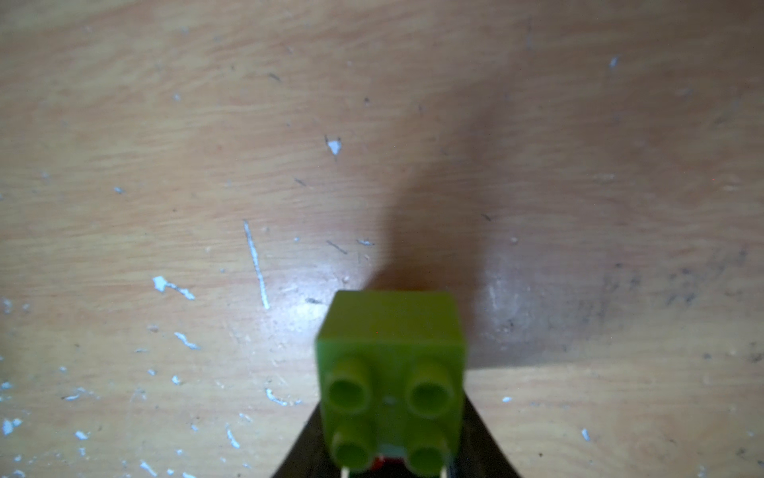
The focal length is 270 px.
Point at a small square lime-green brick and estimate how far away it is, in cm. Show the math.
Pixel: (391, 347)
Edge pixels: (319, 383), (462, 384)
Size in the image = √((462 - 319)² + (384 - 383)²) = 143 px
Physical size ≈ 3.1 cm
Distance = focal length · physical size / size in the image = 270 · 3.1 / 143 = 5.9 cm
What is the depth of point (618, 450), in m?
0.11
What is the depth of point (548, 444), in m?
0.11
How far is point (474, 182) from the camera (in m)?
0.08
